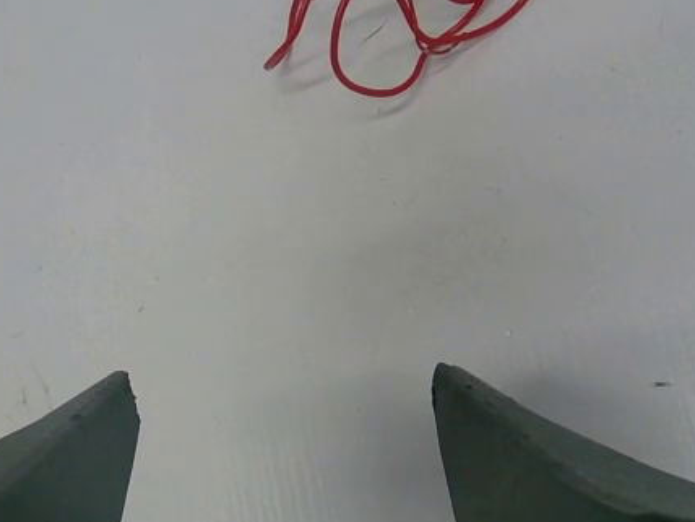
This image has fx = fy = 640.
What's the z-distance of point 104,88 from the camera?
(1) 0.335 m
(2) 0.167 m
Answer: 1
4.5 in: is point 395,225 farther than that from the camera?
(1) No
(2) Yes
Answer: 2
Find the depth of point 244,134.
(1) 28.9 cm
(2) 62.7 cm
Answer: 1
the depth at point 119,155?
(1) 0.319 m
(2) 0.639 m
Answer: 1
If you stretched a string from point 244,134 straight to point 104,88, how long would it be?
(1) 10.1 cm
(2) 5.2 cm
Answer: 1
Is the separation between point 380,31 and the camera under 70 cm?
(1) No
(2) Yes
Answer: 2
